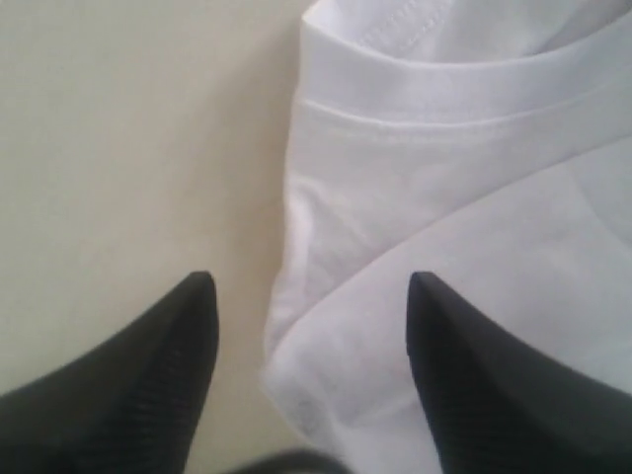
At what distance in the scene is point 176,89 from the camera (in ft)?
0.432

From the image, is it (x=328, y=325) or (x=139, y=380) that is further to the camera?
(x=328, y=325)

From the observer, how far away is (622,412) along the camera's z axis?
0.067 meters

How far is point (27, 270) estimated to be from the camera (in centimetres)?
13.9

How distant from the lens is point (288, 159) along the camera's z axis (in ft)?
0.461

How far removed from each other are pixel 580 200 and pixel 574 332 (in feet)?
0.154

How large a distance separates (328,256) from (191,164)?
4.9 cm

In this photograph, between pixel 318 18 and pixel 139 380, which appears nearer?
pixel 139 380

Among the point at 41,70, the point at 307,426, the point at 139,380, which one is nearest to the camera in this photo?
the point at 139,380

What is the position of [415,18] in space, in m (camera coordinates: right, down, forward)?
(0.028, -0.054, 0.133)

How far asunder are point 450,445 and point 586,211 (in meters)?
0.099

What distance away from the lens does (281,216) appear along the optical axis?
0.475 ft

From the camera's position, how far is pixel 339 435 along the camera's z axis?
16.7cm

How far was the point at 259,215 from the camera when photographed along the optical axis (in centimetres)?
14.4

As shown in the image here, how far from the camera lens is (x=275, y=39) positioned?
13.1 cm

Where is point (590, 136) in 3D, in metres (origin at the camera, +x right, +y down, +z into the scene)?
(0.085, -0.024, 0.152)

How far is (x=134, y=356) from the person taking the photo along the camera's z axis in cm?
8.4

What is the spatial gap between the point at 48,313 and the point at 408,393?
116 millimetres

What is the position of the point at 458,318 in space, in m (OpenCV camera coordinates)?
(0.029, 0.021, 0.098)

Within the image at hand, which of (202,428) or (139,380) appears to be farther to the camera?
(202,428)

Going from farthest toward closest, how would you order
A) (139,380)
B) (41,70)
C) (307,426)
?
(307,426) → (41,70) → (139,380)

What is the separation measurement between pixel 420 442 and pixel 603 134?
119 millimetres

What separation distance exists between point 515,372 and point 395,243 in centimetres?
7.5
